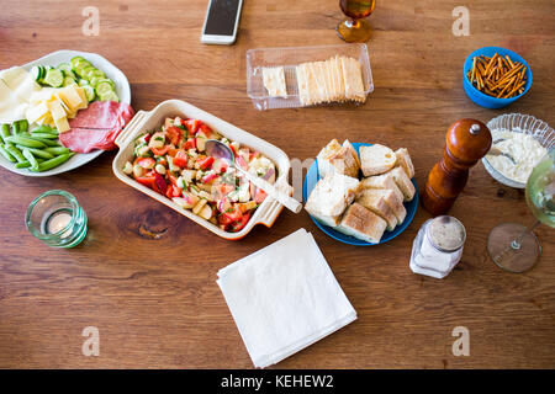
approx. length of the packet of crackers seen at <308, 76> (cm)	23
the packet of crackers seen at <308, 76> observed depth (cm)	96
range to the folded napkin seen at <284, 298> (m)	0.81
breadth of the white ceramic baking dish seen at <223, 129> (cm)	17
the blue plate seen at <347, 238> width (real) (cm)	18
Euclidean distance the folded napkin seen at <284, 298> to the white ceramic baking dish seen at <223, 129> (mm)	299
